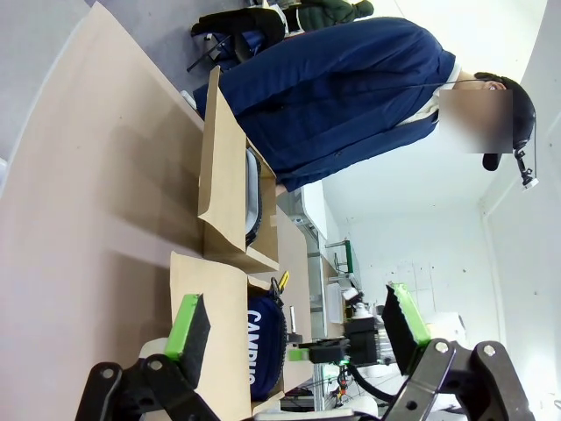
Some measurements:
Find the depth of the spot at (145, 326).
386 millimetres

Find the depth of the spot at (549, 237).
2052 millimetres

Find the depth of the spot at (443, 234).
3696 millimetres

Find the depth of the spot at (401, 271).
3739 millimetres

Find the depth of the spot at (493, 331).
2890 millimetres

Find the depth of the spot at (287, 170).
911 millimetres

